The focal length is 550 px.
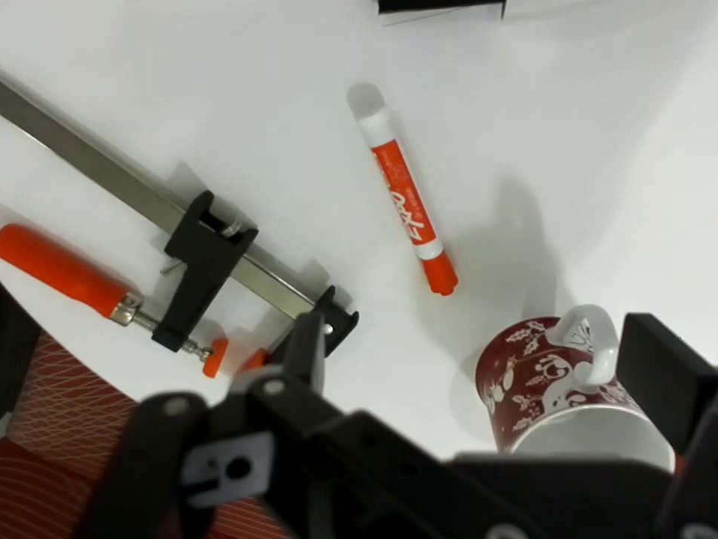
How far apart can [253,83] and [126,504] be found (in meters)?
0.260

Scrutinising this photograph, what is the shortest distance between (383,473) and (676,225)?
1.044 feet

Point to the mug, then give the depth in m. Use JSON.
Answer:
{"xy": [553, 385], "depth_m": 0.301}

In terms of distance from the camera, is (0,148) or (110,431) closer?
(0,148)

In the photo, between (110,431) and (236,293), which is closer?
(236,293)

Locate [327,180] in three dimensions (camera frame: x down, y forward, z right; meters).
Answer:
(-0.053, 0.325, -0.019)

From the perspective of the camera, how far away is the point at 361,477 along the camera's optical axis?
0.271 ft

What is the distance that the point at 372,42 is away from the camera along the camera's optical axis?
0.955 ft

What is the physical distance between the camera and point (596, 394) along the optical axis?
28.8cm

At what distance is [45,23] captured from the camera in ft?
0.960

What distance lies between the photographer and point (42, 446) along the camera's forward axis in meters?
0.780

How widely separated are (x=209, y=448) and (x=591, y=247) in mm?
293

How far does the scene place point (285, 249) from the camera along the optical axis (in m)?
0.346

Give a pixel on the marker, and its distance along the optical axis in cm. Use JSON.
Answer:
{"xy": [404, 192], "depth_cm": 31.1}

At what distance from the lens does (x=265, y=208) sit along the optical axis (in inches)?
13.17

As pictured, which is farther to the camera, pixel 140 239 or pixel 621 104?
pixel 140 239

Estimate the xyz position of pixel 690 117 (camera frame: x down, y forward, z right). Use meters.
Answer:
(-0.084, 0.303, 0.185)

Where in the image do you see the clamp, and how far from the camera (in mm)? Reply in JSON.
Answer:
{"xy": [205, 251], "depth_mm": 323}

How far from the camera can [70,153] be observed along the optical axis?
31.5 cm

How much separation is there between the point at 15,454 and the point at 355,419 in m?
0.875
